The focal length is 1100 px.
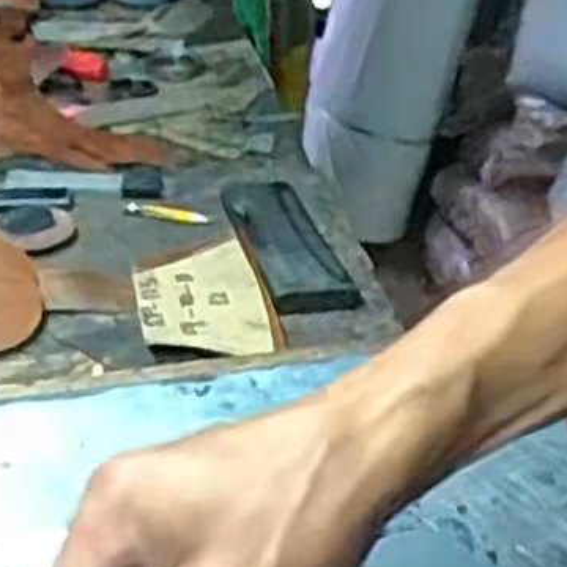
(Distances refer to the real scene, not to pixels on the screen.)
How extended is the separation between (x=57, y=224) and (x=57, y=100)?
0.247 m

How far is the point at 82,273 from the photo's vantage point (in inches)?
27.08

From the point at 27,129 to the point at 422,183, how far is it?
1574mm

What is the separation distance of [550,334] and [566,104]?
5.713 ft

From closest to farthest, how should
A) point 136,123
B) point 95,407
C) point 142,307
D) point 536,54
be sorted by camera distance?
point 95,407 → point 142,307 → point 136,123 → point 536,54

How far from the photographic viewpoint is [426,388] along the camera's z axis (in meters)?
0.332

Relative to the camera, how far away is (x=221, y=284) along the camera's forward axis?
2.175 ft

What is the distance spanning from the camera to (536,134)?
2.012 m

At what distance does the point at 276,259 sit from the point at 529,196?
4.639 feet

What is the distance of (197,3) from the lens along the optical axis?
45.44 inches

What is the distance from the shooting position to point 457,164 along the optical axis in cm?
236.6

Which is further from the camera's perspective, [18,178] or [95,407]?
[18,178]

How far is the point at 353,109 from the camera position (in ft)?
7.379

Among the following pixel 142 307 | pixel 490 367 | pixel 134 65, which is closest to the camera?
pixel 490 367

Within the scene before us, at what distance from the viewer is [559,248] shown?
1.209ft

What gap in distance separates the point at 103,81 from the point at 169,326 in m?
0.429

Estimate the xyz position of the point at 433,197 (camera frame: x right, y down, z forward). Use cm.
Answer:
(32.3, -18.5, 237.3)

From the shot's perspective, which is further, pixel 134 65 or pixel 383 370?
pixel 134 65

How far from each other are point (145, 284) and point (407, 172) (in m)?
1.763

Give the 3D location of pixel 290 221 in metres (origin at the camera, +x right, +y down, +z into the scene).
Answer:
(0.005, -0.041, 0.730)

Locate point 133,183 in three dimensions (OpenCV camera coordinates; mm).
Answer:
(-108, -72, 788)

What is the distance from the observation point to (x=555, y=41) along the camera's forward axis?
1996mm
